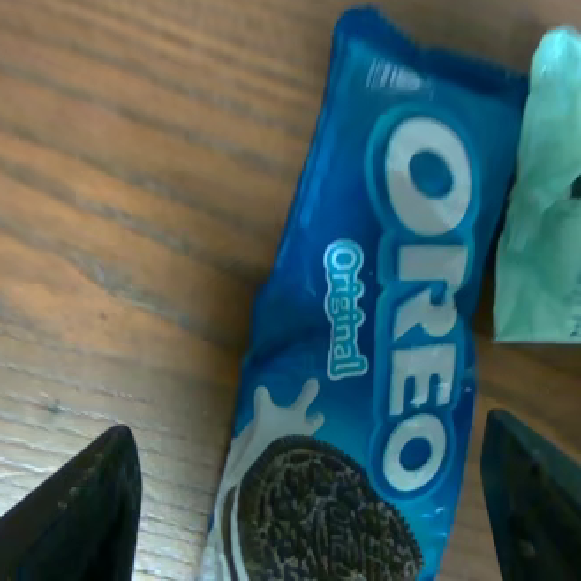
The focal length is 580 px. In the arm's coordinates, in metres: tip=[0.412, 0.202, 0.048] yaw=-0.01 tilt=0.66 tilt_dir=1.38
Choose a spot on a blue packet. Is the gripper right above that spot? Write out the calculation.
Blue packet: at (347, 454)
Where the gripper would land: (267, 442)
Error right in the picture ≈ 0.013 m
Error up in the picture ≈ 0.000 m
Picture right, in the arm's axes = (cos(yaw), sin(yaw)) = (cos(-0.01), sin(-0.01)) = (1.000, -0.010)
Picture up, in the arm's axes = (-sin(yaw), cos(yaw)) = (0.010, 1.000)
Move = error right · picture right + error up · picture up = 0.013 · (1.000, -0.010) + 0.000 · (0.010, 1.000) = (0.013, 0.000) m
Goal = tip + move = (0.412, 0.202) + (0.013, 0.000) = (0.425, 0.202) m
Length of the move = √(0.013² + 0.000²) = 0.013 m
Lined up (within 0.02 m)? 0.013 < 0.02, so yes
